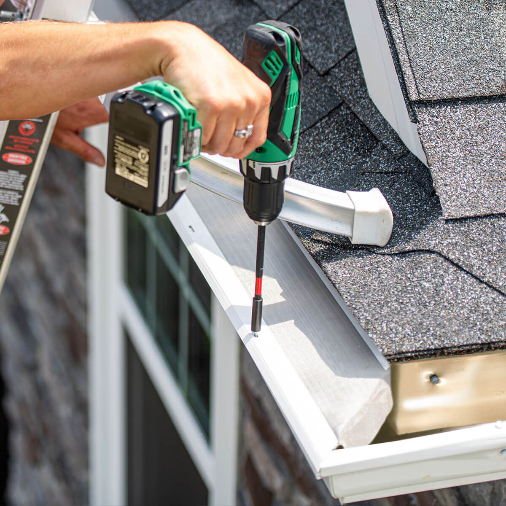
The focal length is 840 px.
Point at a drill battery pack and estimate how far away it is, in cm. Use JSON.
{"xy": [151, 147], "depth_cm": 72.4}
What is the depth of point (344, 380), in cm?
82.2
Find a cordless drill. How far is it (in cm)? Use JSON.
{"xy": [283, 132], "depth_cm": 81.1}
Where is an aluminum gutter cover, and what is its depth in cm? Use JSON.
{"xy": [294, 316], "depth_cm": 87.5}
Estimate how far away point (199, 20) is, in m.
1.23
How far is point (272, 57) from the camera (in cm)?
78.0
